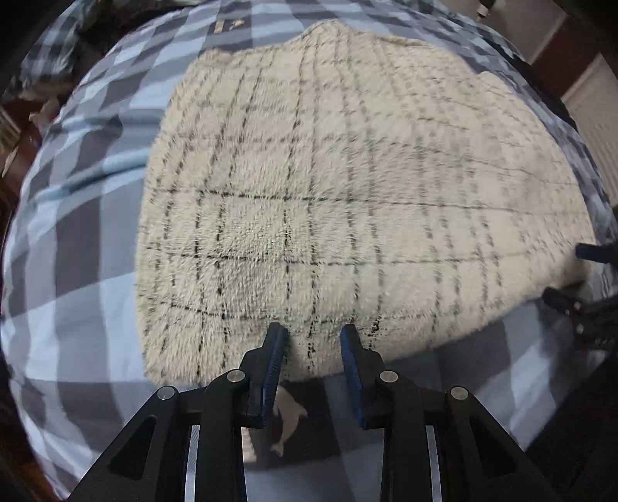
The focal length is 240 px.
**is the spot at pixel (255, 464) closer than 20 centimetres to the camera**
yes

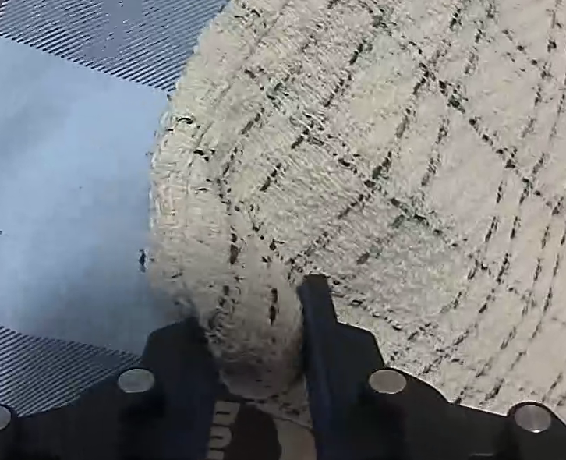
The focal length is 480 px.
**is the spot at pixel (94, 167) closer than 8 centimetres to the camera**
no

